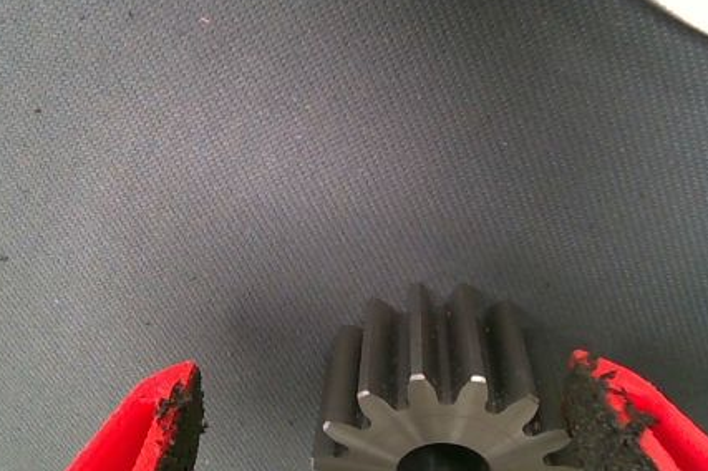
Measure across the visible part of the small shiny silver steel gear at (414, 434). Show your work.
Physical span ≈ 3.6 cm
Edges: (315, 468), (535, 395)
Apparent span = sqrt((535 - 315)^2 + (468 - 395)^2) = 232 px
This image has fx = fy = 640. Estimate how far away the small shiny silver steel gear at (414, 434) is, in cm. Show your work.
Depth = focal length * physical span / apparent span = 640 * 3.6 / 232 = 9.9 cm
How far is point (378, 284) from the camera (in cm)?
11.3
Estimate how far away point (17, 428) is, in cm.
13.8
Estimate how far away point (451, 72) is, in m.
0.095
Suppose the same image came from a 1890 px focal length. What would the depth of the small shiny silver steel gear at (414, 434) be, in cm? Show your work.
Depth = focal length * physical span / apparent span = 1890 * 3.6 / 232 = 29.3 cm
